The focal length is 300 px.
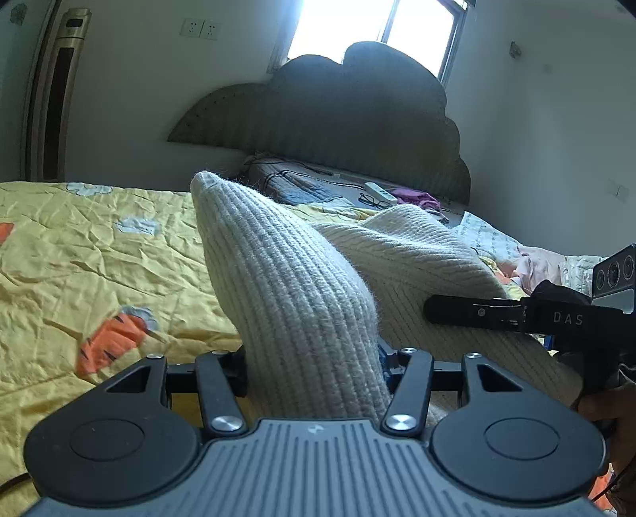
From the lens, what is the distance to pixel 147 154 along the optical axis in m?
1.113

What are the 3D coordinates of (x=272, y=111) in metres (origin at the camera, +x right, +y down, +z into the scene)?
(-0.197, -0.719, 1.263)

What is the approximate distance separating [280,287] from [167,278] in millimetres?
263

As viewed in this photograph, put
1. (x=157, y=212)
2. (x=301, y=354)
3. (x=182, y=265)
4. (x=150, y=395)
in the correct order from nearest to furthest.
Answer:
(x=150, y=395), (x=301, y=354), (x=182, y=265), (x=157, y=212)

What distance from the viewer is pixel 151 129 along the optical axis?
1.065m

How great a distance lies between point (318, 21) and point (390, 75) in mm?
500

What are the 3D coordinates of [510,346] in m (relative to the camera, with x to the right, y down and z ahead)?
(0.120, 0.051, 0.149)

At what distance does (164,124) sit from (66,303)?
116.8cm

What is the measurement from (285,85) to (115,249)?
1.222 m

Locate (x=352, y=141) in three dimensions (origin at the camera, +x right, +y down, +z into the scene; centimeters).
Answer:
(20.6, -66.5, 151.3)

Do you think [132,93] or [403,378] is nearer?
[403,378]

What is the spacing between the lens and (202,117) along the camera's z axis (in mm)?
1143

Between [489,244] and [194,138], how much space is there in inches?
51.36

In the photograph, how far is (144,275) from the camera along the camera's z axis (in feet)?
0.978

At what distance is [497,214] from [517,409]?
7.904 feet

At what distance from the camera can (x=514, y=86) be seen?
1.662 metres

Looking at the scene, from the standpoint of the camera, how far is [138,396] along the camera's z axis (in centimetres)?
6.5

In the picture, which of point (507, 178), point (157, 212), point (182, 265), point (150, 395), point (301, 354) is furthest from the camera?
point (507, 178)

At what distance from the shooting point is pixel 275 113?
127.2 cm

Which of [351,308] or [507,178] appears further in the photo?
[507,178]

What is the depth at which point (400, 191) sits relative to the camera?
131.3 cm

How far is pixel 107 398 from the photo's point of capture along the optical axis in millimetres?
61

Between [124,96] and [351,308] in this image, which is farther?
[124,96]
